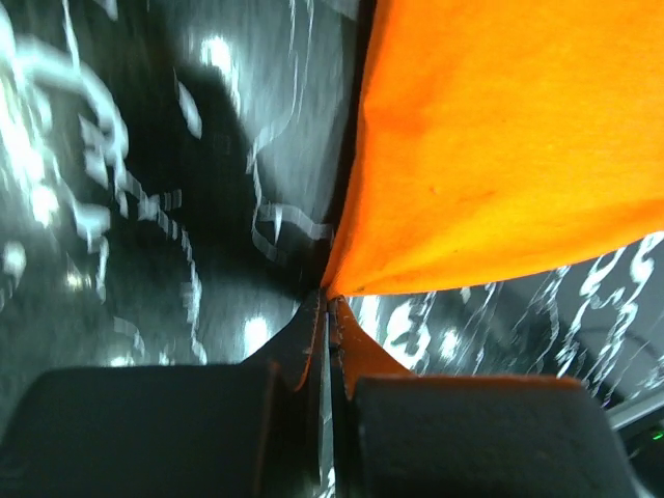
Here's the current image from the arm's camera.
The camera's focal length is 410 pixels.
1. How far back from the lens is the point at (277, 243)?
Roughly 13.3 cm.
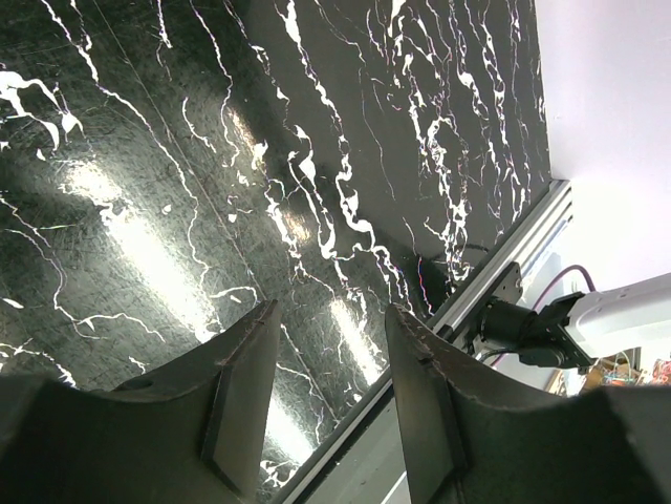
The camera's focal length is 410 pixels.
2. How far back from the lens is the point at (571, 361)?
Roughly 47.7 cm.
